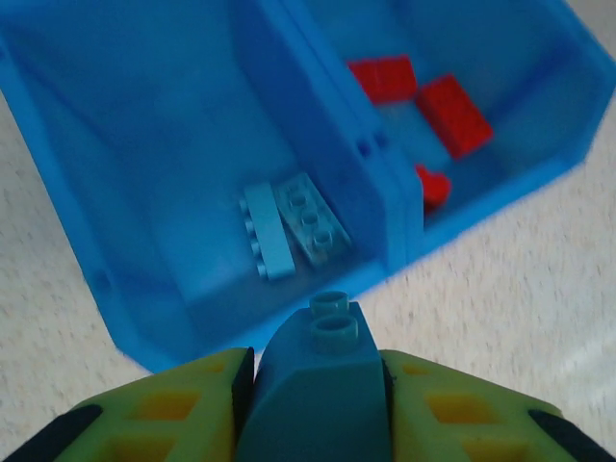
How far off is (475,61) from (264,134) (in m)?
0.170

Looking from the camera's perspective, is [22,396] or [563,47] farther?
[22,396]

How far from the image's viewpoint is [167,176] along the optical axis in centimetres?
29.4

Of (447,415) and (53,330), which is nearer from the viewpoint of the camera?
(447,415)

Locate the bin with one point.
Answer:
(462,207)

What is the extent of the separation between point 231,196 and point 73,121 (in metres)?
0.116

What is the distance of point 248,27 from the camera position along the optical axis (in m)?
0.242

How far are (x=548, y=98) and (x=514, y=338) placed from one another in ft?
0.572

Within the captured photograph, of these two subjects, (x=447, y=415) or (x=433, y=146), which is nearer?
(x=447, y=415)

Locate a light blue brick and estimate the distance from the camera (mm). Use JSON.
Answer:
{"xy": [325, 361], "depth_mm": 71}

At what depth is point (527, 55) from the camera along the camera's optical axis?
23.5cm

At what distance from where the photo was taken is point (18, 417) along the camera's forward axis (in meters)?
0.252

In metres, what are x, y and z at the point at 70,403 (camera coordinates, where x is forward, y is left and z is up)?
(0.256, 0.164, -0.120)

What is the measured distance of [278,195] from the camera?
0.274m

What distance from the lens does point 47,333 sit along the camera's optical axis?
10.43 inches

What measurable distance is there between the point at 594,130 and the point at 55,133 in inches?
12.48

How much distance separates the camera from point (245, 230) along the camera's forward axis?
0.943ft

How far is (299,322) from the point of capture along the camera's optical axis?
92mm

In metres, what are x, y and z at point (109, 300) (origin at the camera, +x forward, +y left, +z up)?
(0.167, 0.089, -0.032)
